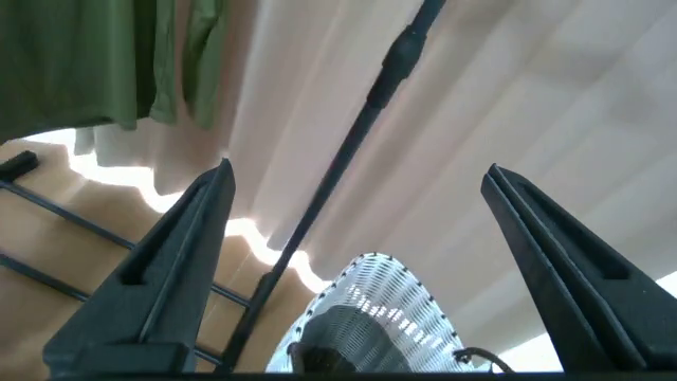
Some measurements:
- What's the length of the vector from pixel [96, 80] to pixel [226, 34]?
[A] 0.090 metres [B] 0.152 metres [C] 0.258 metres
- [C]
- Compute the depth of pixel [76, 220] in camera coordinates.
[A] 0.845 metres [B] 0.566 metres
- [A]
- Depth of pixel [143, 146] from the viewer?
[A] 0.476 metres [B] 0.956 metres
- [B]
